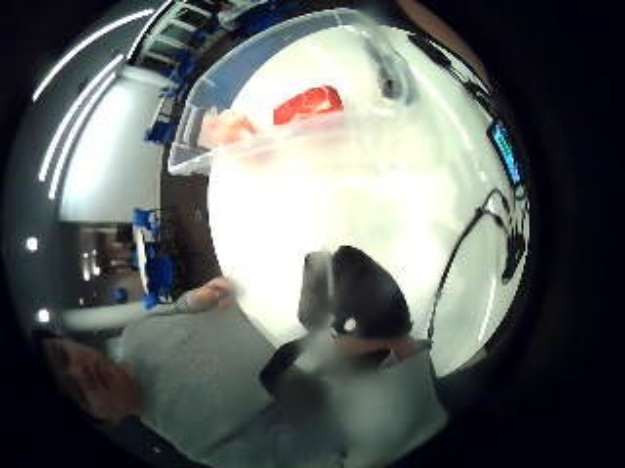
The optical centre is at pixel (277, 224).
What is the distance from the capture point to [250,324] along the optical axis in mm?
356

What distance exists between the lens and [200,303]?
0.394 metres

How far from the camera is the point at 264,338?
317 mm

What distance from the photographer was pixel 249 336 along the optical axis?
1.033 ft
